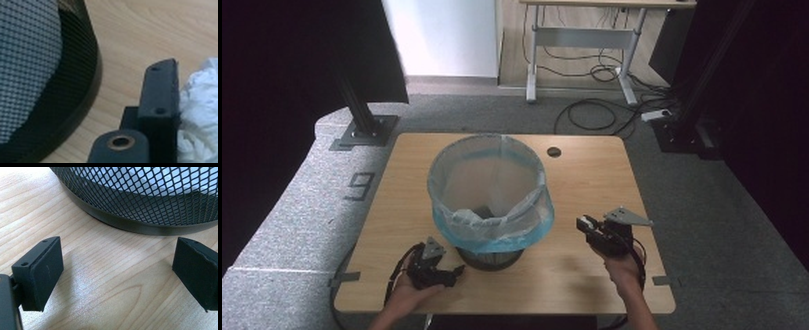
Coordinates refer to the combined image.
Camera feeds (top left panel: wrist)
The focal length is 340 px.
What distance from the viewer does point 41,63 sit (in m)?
0.266

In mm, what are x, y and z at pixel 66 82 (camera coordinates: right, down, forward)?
(-32, 0, 280)

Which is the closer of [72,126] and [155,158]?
[155,158]

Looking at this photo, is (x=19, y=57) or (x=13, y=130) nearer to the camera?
(x=19, y=57)

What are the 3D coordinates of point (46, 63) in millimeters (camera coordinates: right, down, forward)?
(-45, -14, 270)

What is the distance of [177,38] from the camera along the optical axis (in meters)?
0.301

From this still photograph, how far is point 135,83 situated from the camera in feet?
0.913

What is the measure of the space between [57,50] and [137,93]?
70 millimetres

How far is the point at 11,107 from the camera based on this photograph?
259mm

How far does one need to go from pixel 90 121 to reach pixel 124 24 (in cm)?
11.5

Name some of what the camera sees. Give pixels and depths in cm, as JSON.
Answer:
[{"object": "crumpled white tissue", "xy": [213, 132], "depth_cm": 8.0}]

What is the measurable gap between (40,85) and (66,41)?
4.0 centimetres

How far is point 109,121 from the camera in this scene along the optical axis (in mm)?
260

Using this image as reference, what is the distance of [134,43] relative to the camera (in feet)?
1.028

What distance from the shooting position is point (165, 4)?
1.120 ft

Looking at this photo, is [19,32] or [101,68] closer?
[19,32]

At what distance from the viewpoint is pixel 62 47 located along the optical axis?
0.915 feet

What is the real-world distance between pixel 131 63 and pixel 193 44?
57 mm
